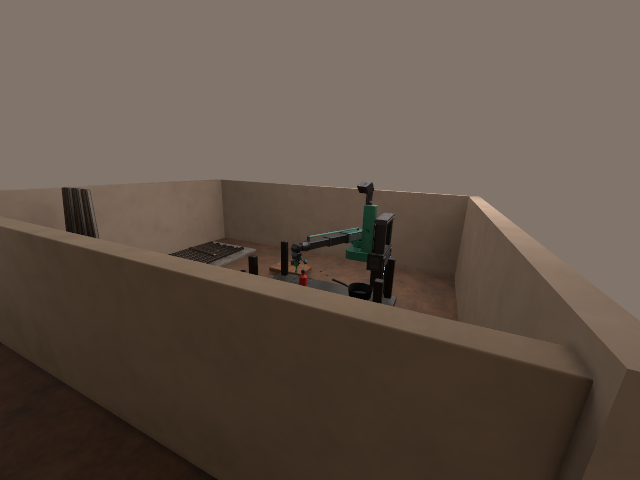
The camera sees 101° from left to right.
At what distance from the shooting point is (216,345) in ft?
4.062

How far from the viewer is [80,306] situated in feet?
5.600

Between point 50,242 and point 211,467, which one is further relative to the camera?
point 50,242

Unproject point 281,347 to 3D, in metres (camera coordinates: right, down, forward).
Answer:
(-0.155, 0.431, 1.072)

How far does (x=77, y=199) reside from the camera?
3.280m

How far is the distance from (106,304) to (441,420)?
179.8cm

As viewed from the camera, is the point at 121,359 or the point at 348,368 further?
the point at 121,359

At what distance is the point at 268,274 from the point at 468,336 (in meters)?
3.770

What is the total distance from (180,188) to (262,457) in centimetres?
496.2

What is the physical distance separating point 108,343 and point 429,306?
3.324 meters

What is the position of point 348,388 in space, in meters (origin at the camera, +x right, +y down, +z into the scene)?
(0.105, 0.546, 0.983)

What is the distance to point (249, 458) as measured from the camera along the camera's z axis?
4.404 feet

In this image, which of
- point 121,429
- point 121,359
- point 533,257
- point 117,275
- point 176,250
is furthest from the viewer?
point 176,250

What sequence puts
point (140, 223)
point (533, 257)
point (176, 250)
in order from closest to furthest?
point (533, 257), point (140, 223), point (176, 250)

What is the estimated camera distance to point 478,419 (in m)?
0.809

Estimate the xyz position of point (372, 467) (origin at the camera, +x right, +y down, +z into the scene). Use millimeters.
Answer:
(201, 873, 1025)

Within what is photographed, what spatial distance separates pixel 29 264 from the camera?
73.79 inches

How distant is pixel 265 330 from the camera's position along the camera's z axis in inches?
42.77

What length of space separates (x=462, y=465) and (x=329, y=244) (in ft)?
5.282

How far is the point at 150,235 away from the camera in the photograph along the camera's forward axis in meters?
4.714

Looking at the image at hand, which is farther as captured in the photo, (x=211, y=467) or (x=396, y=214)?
(x=396, y=214)

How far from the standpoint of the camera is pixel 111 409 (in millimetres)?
1885

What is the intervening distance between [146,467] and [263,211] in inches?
182.21
